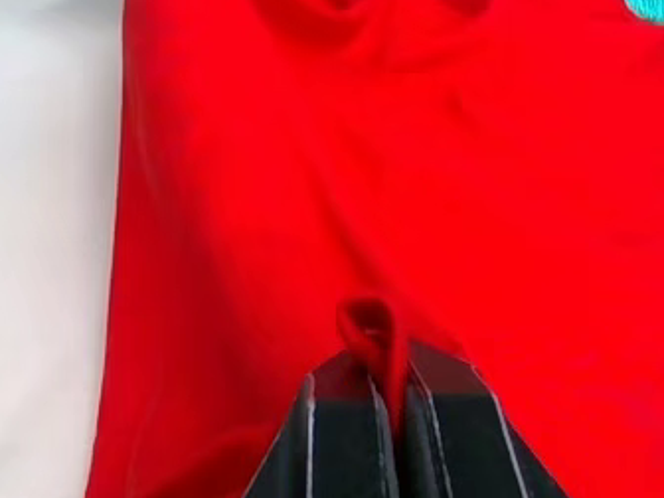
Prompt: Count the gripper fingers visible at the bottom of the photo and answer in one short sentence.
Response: There are two gripper fingers visible.

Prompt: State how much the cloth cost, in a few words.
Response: Can't tell from the photo.

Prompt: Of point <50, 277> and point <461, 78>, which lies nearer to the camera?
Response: Point <50, 277>

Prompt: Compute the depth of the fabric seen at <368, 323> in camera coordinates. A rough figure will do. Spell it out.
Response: Four inches

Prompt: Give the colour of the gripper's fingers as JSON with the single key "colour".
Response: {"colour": "black"}

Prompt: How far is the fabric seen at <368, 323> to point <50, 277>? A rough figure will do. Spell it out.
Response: Six inches

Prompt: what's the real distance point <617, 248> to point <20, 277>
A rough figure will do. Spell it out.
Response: Seven inches

